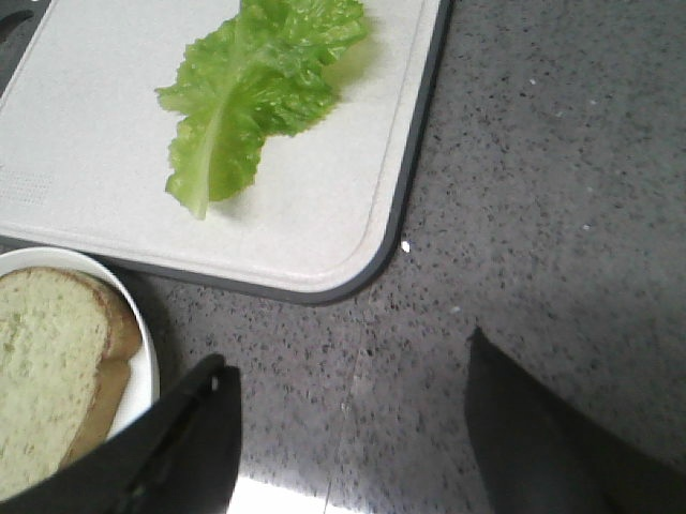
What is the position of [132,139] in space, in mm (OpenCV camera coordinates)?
(-131, -66, 336)

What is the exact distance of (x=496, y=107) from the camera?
28.4 centimetres

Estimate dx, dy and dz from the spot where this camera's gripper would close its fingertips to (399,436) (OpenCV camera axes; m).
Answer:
(0.023, 0.053, 0.119)

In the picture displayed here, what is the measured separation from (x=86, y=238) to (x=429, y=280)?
0.663 ft

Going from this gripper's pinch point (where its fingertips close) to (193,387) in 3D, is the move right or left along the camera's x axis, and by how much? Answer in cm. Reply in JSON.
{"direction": "left", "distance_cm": 2.9}

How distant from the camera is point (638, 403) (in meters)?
0.216

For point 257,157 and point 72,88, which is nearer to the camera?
point 257,157

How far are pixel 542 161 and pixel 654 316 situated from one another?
88 mm

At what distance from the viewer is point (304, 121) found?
0.993 feet

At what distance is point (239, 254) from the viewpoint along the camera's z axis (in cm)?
28.3

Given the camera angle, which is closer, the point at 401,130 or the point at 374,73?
the point at 401,130

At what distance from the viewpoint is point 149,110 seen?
1.120 feet

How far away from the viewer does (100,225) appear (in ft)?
1.032

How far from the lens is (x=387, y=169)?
0.912 feet

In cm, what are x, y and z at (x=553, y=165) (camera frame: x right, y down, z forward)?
(10.6, -3.9, 26.3)

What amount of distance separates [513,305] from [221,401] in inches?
6.74

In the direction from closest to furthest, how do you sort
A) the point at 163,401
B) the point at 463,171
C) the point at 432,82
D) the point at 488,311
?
1. the point at 163,401
2. the point at 488,311
3. the point at 463,171
4. the point at 432,82

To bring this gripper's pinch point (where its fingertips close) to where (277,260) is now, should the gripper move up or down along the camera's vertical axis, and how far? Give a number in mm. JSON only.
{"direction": "up", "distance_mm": 23}

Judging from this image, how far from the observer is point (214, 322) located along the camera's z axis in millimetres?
279

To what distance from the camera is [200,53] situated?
33.9 centimetres

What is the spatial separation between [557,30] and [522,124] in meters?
0.063

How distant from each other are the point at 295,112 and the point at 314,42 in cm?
3.9

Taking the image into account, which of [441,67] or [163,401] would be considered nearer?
[163,401]

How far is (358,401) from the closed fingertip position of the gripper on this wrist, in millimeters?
136

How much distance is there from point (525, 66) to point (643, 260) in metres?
0.121

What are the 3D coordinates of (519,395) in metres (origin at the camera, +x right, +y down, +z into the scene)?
(0.030, 0.026, 0.090)

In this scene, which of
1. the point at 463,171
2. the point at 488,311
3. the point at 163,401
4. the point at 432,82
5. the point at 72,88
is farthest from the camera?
the point at 72,88
